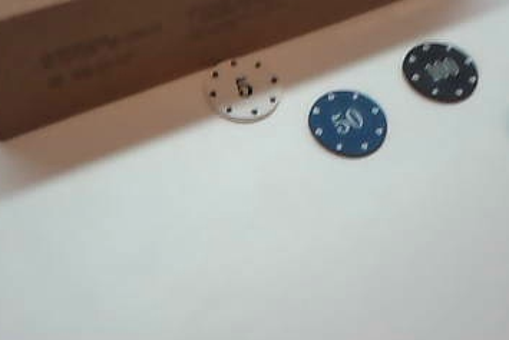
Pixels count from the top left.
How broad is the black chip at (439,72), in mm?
37
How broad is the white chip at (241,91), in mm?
37
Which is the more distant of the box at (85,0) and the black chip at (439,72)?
black chip
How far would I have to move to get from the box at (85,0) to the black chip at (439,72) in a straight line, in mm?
182
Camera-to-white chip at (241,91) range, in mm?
318
